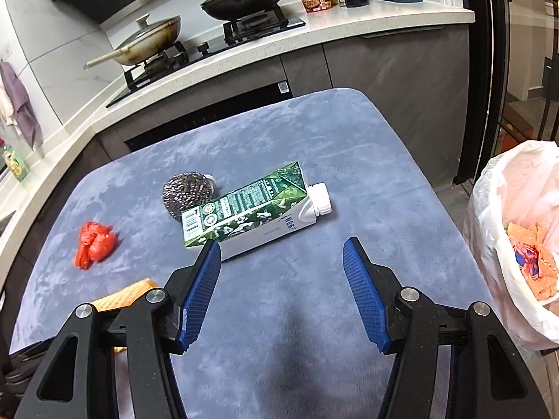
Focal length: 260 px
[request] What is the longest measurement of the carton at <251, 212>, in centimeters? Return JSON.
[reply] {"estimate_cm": 12.8}
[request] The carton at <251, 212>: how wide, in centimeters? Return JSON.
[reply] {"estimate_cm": 5.6}
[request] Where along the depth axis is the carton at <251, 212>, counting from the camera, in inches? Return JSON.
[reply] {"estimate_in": 8.4}
